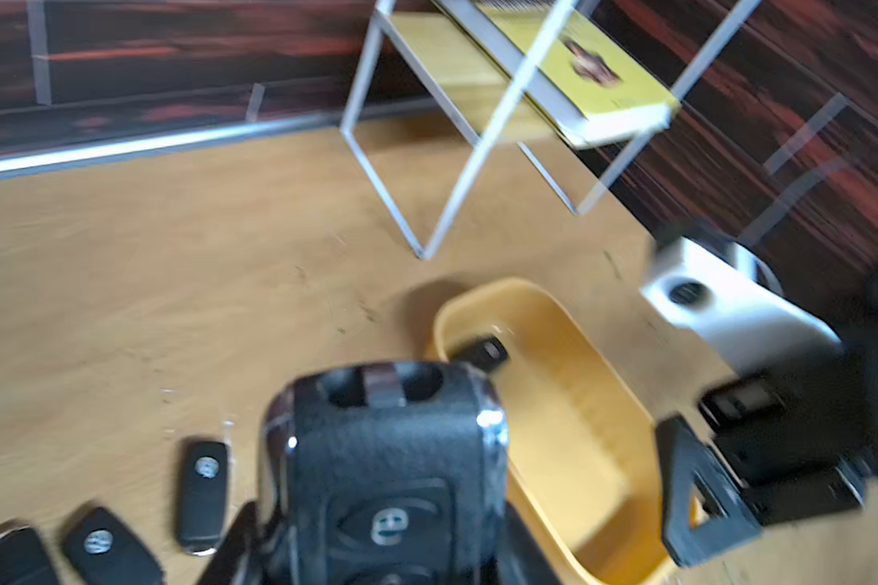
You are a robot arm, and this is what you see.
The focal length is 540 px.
> How far is the black car key seen at x=17, y=566 from the end effector fingertips, in inches?
13
